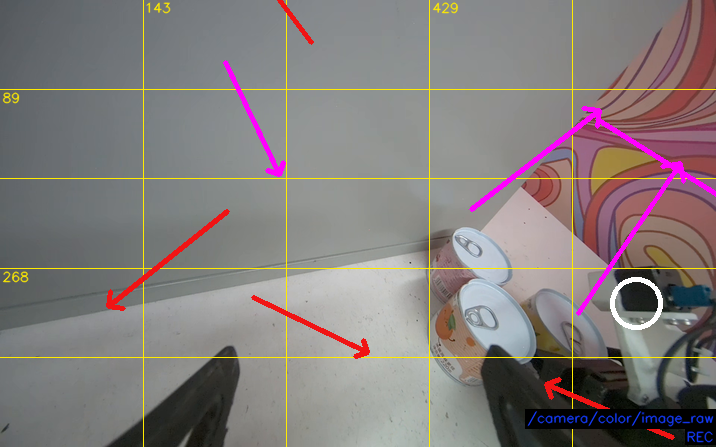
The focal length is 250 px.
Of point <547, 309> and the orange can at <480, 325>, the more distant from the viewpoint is point <547, 309>.
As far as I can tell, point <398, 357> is 0.24 m from the camera.
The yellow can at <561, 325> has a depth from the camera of 0.26 m.
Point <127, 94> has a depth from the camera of 0.11 m.
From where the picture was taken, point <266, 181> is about 0.17 m away.
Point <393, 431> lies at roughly 0.20 m from the camera.
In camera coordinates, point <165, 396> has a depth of 0.17 m.
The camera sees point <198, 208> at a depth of 0.16 m.
